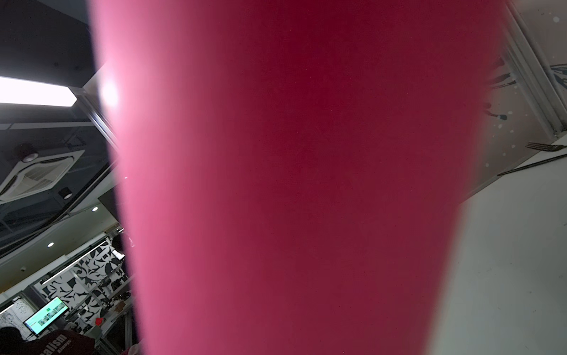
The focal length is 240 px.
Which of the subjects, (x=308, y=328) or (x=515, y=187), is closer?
(x=308, y=328)

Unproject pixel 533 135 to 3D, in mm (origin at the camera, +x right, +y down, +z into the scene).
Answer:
(700, -111, 739)

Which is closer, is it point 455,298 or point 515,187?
point 455,298

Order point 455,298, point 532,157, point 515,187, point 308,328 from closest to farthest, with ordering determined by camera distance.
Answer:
point 308,328
point 455,298
point 515,187
point 532,157

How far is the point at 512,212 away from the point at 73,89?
1135 mm

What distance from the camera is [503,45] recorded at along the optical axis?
68.3 cm

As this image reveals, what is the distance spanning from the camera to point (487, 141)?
2.451 feet

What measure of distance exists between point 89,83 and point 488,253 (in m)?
1.101

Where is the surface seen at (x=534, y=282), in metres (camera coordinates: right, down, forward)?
(0.419, 0.164, 0.445)

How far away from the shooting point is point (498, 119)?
0.734m

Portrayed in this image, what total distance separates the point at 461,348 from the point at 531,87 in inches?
26.31

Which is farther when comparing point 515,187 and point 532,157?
point 532,157

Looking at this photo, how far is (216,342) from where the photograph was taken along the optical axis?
0.110 m

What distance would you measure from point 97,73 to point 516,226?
3.708 ft

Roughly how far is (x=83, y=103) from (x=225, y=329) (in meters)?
0.825

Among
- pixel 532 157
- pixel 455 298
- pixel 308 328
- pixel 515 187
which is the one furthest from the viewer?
pixel 532 157

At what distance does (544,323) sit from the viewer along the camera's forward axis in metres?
0.397

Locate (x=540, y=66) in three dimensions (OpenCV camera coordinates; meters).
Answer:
(0.656, -0.267, 0.673)

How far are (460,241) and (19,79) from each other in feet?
3.517

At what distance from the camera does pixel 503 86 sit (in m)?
0.716

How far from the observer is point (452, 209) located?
0.325ft

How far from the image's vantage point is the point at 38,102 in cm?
51.9

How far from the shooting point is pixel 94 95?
0.678m
